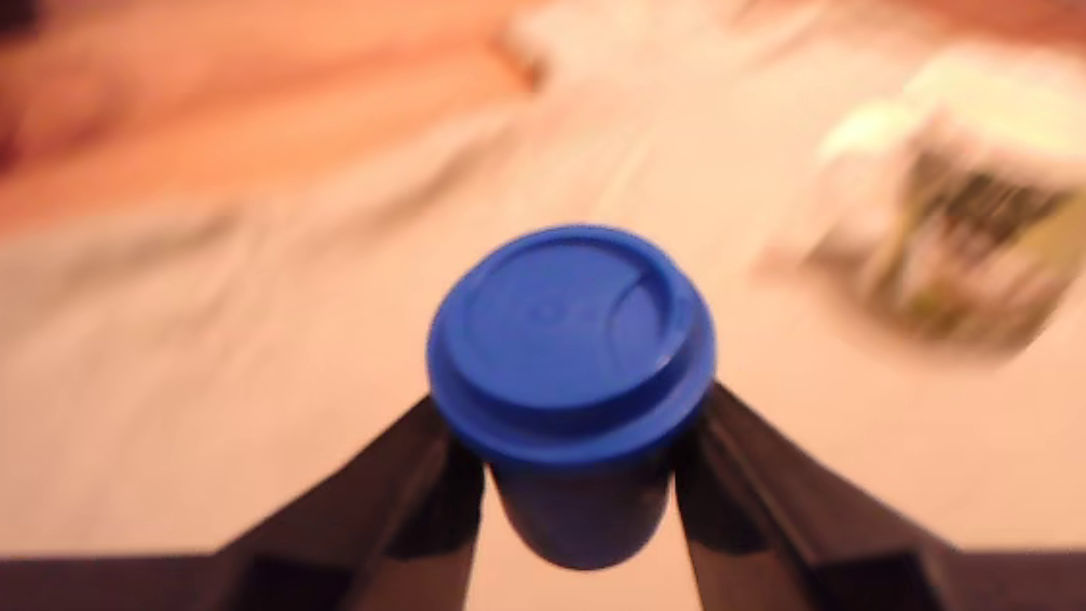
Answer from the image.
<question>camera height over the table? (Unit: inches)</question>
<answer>About 8.3 inches.</answer>
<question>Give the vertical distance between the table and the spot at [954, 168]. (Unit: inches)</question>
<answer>About 2.5 inches.</answer>
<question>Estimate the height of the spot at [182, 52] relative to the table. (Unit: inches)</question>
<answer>About 0.0 inches.</answer>
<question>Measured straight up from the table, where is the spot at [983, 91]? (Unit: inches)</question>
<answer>About 2.6 inches.</answer>
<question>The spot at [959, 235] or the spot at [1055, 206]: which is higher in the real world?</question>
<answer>The spot at [1055, 206].</answer>
